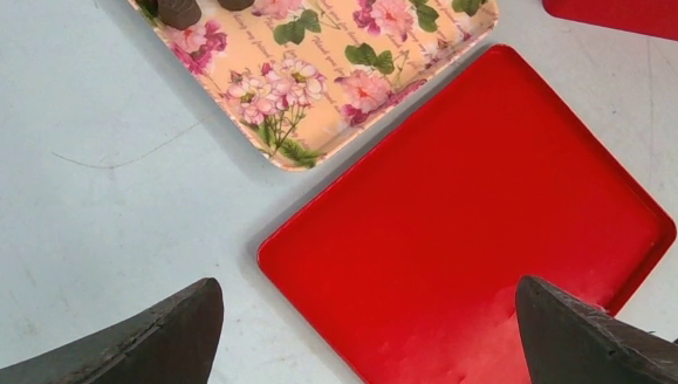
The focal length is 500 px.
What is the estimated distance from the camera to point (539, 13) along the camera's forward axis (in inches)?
15.88

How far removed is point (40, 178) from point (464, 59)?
30.1 centimetres

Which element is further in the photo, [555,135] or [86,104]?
[555,135]

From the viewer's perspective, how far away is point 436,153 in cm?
35.8

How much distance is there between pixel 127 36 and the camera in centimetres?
35.5

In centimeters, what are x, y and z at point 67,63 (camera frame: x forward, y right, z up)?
(34.6, -17.6, 8.3)

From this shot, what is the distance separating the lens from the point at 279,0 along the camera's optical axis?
372 millimetres

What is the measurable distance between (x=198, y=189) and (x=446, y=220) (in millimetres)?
167

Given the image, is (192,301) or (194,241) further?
(194,241)

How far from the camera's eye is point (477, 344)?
0.326 m

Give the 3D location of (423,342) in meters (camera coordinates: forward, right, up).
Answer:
(0.323, 0.056, -0.099)

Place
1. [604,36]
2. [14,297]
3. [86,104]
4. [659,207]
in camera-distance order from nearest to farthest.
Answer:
[14,297]
[86,104]
[659,207]
[604,36]

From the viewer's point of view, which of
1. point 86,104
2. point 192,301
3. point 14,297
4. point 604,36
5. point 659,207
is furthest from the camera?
point 604,36

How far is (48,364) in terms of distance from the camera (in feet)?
0.280

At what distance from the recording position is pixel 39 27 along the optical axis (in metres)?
0.350

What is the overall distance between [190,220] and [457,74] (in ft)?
0.718

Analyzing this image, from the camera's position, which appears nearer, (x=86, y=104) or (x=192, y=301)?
(x=192, y=301)

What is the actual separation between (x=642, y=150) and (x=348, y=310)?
10.47 inches

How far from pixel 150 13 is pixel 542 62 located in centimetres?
28.9

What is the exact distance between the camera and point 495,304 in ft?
1.100

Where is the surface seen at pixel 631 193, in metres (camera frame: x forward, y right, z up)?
(0.370, 0.225, -0.001)

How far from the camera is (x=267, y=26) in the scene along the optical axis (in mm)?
366

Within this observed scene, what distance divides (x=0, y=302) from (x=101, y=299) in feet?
0.180
